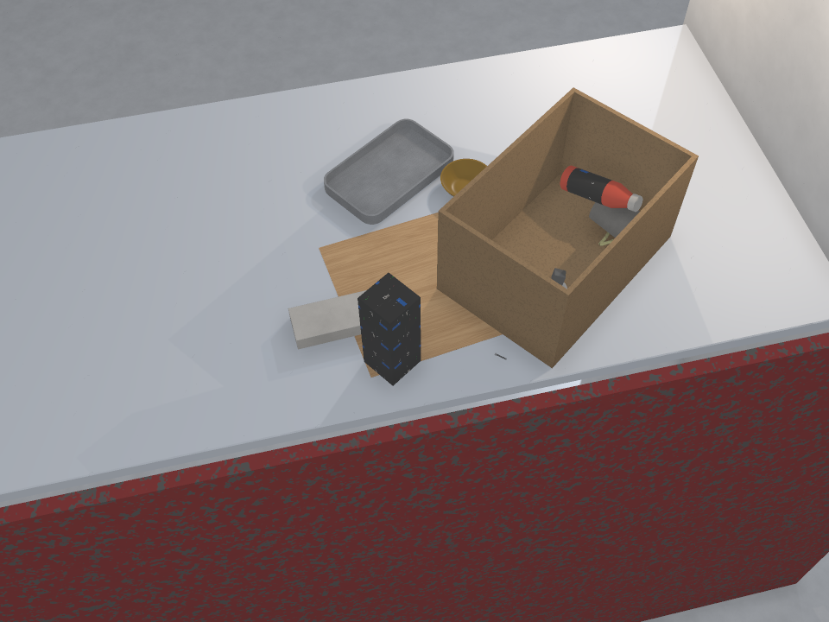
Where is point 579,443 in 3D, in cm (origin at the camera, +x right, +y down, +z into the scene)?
(21.4, 17.1, 121.2)

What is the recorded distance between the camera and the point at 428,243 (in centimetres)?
177.3

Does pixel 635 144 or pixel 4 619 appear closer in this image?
pixel 4 619

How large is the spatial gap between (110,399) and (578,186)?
911mm

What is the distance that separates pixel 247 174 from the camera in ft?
6.154

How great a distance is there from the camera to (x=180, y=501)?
3.555 feet

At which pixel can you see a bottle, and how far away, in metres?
(598, 189), 1.701 metres

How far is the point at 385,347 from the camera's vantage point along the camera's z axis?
151.3 centimetres

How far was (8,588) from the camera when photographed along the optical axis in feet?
3.847

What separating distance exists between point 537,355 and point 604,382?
1.647 ft

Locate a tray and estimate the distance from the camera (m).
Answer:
[388, 171], 1.872 m

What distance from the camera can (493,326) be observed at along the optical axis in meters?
1.660

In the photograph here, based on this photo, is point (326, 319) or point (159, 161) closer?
point (326, 319)

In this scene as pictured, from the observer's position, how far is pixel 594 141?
1.733 metres

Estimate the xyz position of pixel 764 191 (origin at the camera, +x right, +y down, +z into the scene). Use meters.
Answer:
(0.687, -0.235, 1.839)

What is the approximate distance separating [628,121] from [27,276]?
3.704ft

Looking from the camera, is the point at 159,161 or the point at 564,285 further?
the point at 159,161

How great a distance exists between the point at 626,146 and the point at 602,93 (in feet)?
1.157

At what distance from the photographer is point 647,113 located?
77.22 inches
